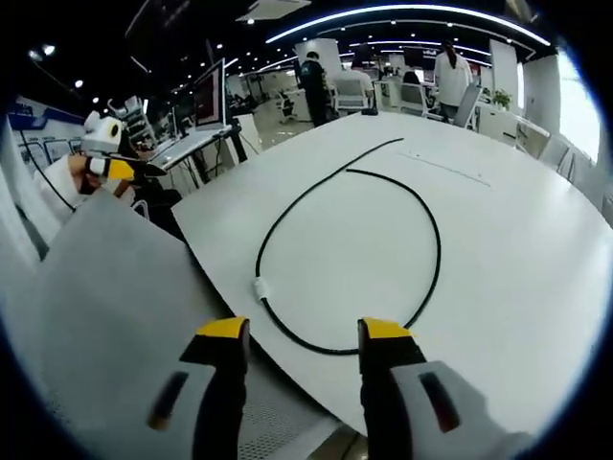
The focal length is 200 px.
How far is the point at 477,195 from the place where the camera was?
12.81 inches

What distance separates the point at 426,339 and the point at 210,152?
229.3 centimetres

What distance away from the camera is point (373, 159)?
0.506 metres

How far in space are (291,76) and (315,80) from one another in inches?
100.37

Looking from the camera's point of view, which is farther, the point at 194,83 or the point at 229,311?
the point at 194,83

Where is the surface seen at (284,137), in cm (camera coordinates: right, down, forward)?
(-37.9, -165.6, 329.1)

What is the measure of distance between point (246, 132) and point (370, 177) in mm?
1826

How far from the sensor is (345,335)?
0.205m

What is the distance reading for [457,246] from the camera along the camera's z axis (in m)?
0.254

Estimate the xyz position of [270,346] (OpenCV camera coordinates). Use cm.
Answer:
(-4.2, 13.6, 20.9)

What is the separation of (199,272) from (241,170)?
39.5 centimetres

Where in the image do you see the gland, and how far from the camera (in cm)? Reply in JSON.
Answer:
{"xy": [260, 286], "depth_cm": 26.0}

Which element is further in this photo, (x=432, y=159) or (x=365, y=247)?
(x=432, y=159)

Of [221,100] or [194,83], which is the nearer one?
[221,100]

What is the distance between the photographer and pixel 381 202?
0.366 m

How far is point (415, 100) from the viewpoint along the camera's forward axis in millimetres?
1878

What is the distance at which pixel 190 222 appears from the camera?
1.473 ft

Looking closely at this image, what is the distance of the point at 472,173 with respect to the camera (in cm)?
38.8
